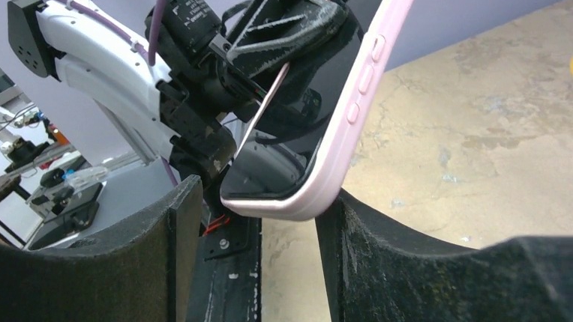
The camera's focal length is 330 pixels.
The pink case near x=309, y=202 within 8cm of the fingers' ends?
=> Yes.
